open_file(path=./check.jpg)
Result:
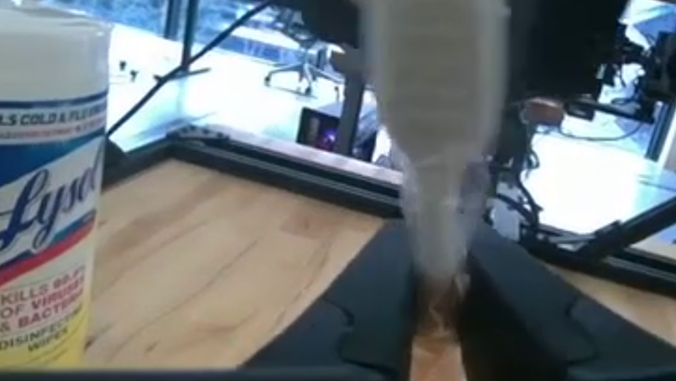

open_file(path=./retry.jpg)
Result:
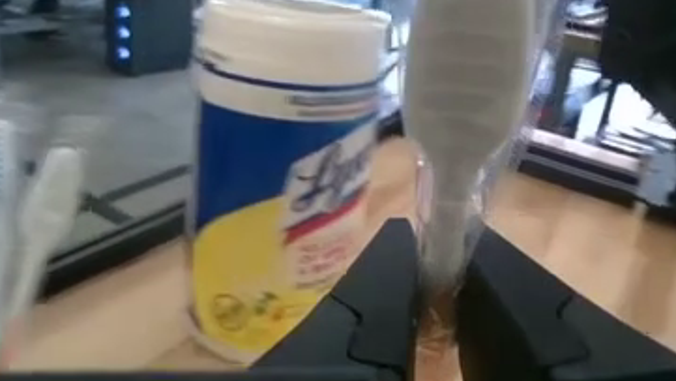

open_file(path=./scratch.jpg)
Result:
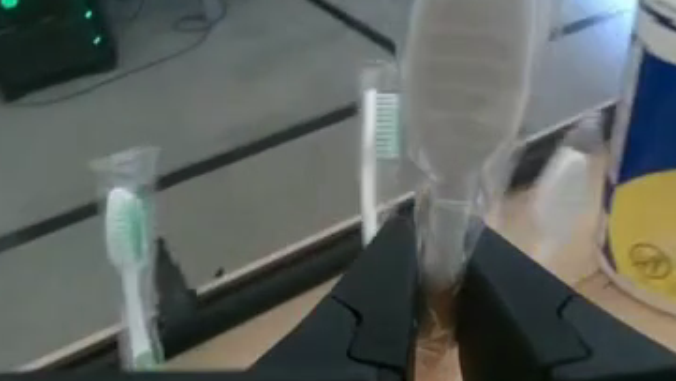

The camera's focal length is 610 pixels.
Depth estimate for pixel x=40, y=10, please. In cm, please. 261.6 centimeters
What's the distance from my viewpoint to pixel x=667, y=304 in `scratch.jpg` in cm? 35.5 centimeters
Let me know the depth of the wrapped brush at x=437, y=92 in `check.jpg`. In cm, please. 7.5 centimeters
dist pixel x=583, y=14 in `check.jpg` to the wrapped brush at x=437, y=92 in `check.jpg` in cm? 6.7 centimeters
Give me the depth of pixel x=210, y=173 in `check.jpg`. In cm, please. 74.3 centimeters
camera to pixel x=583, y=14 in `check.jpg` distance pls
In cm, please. 12.3 centimeters
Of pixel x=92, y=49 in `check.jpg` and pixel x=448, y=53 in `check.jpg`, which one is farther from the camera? Pixel x=92, y=49 in `check.jpg`
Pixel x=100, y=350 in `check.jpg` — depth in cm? 40.8 centimeters
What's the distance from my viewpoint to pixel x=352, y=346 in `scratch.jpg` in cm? 6.3 centimeters
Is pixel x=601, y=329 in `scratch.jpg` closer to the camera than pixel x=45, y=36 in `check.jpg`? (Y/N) Y
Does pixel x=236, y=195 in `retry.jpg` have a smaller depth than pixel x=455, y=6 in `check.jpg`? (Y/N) N
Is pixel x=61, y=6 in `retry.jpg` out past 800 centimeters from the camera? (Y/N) N
